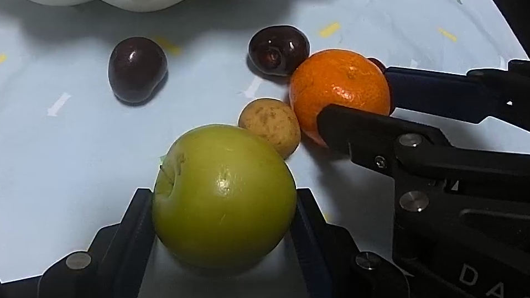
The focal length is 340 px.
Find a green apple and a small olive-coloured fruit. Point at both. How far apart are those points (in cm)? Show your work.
Green apple: pixel (224, 197), depth ~ 9.3 cm
Small olive-coloured fruit: pixel (270, 120), depth ~ 13.6 cm
Gap across the image ~ 2.8 cm
Depth gap = 13.6 - 9.3 = 4.3 cm
Distance = sqrt(gap across the image**2 + depth gap**2) = sqrt(2.8**2 + 4.3**2) = 5.1 cm
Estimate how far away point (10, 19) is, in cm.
17.4
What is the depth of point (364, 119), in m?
0.11
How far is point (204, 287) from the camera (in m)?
0.12
